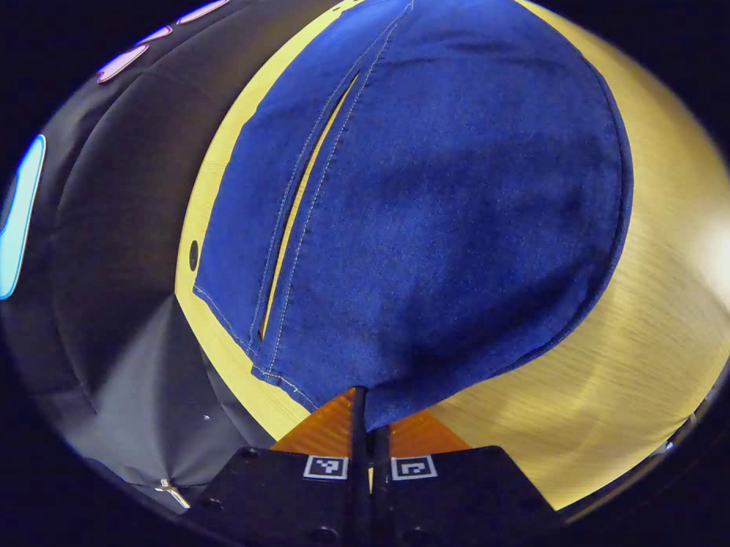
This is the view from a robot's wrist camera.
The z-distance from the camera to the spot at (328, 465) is six centimetres.
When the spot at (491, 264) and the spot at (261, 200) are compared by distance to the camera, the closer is the spot at (491, 264).
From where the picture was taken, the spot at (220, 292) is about twenty-nine centimetres away.
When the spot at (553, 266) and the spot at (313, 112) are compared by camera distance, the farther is the spot at (313, 112).
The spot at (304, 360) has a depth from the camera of nineteen centimetres.
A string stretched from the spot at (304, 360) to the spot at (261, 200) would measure eighteen centimetres.
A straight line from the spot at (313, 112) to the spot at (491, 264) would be twenty-two centimetres long.
